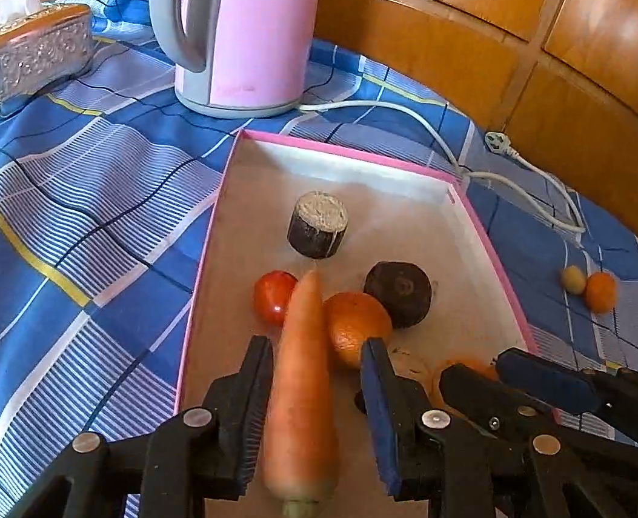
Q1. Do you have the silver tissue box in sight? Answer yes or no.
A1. yes

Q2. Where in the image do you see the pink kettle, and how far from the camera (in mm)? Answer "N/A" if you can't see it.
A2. (253, 2), 262 mm

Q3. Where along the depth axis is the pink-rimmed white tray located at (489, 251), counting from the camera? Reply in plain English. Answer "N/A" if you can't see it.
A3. 247 mm, roughly.

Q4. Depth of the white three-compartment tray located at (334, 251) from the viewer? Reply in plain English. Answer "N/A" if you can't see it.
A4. N/A

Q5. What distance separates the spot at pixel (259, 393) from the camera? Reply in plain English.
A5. Depth: 95 mm.

